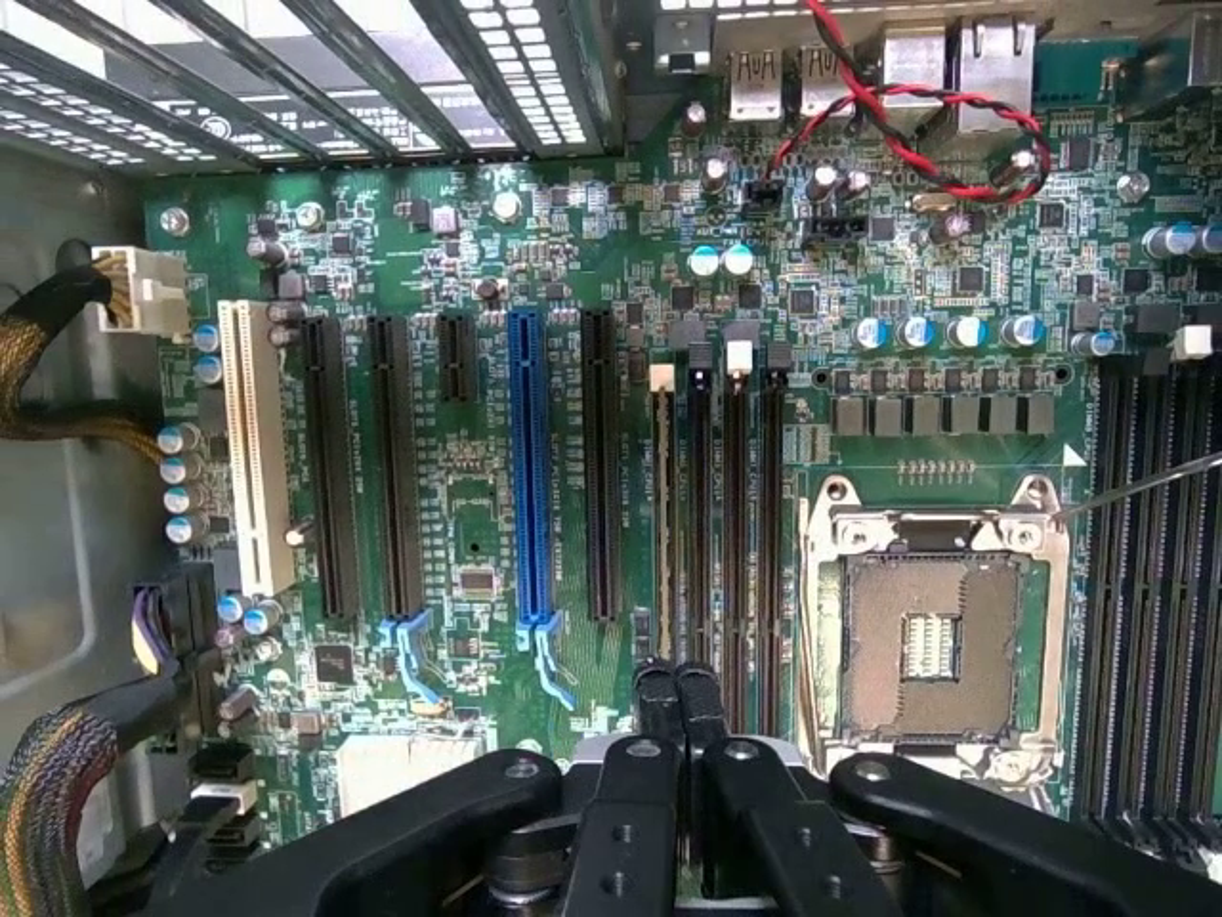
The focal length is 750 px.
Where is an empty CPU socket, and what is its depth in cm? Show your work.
Position in the image: (930, 621)
Endpoints: (938, 507), (938, 746)
Apparent size = 746 − 507 = 239 px
True size ≈ 7.2 cm
Distance = focal length × true size ÷ apparent size = 750 × 7.2 ÷ 239 = 22.6 cm
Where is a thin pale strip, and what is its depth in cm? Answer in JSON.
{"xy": [665, 518], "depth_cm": 21.7}
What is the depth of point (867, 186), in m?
0.197
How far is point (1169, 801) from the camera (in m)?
0.218
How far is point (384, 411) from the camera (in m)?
0.215
